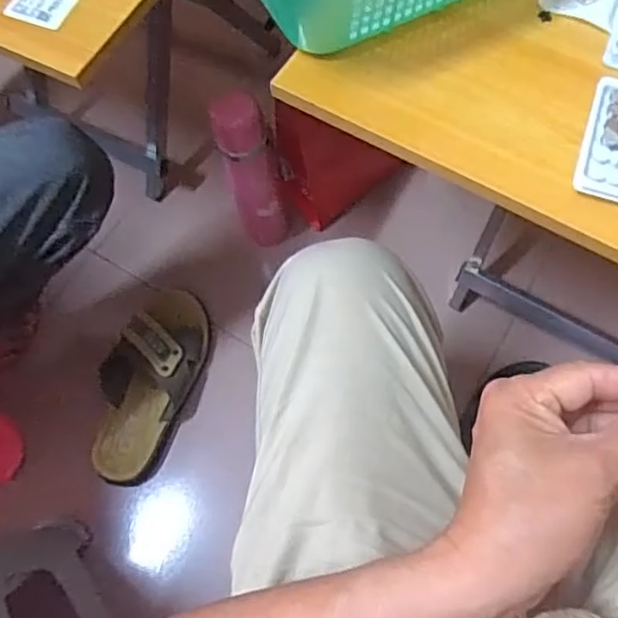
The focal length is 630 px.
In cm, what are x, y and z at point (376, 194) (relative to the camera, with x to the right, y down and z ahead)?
(10.9, -18.1, 98.1)

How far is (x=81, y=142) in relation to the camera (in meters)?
0.609

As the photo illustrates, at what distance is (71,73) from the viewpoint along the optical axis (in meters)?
0.490

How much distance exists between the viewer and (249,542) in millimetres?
408

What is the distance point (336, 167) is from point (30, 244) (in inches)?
16.65

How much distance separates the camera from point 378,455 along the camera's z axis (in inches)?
16.52

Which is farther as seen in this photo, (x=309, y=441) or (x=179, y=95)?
(x=179, y=95)

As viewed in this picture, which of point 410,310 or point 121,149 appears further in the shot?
point 121,149

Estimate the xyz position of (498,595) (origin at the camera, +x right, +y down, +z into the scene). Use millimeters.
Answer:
(79, 117, 261)

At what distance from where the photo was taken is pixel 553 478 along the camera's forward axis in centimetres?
27.0

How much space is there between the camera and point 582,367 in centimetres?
29.8

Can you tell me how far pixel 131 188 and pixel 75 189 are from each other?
16.58 inches

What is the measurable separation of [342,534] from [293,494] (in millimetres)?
40

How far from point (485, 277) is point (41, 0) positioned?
607mm

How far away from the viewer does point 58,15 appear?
0.517 meters

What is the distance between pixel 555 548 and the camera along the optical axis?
26.3 centimetres

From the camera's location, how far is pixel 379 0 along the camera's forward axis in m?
0.425

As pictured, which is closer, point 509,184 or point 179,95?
point 509,184

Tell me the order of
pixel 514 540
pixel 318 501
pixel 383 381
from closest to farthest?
pixel 514 540 → pixel 318 501 → pixel 383 381

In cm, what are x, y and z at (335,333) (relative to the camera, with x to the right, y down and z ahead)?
(2.1, 1.7, 45.5)

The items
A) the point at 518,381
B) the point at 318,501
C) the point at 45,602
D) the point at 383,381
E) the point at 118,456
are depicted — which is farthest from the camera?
the point at 118,456

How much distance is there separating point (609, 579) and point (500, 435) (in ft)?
0.850

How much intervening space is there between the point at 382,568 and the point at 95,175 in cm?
49.3
